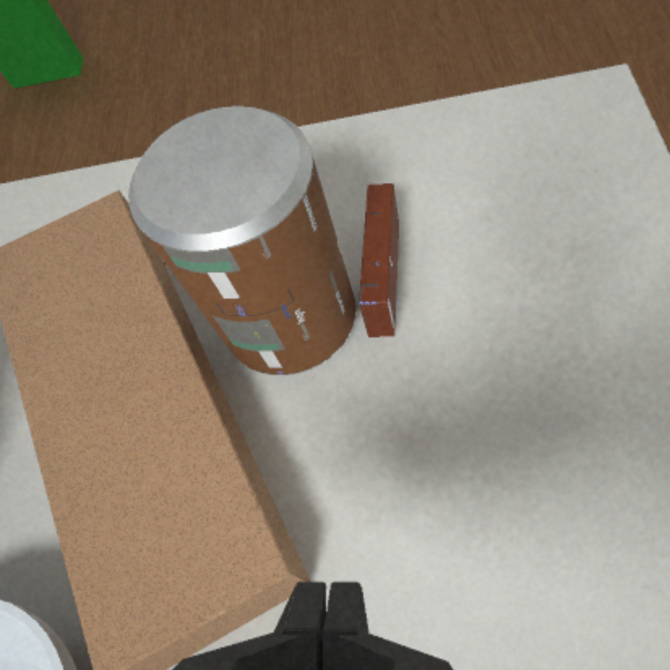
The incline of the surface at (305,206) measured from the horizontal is 89 deg.
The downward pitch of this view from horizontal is 57 deg.
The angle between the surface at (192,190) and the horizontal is 0 deg.
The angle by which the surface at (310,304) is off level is 90 deg.
